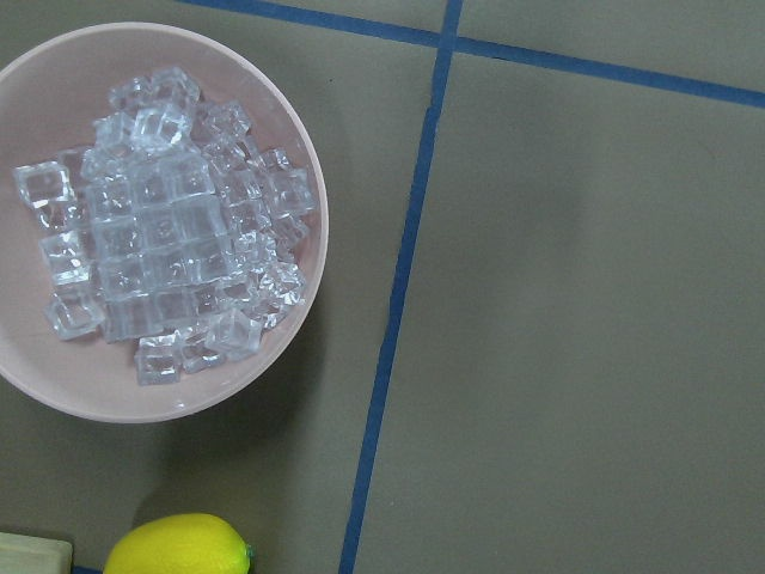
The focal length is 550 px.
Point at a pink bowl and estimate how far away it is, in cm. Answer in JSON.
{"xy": [54, 89], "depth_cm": 29.9}
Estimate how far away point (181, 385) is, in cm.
31.9
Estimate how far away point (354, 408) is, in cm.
37.4
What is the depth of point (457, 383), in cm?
37.2
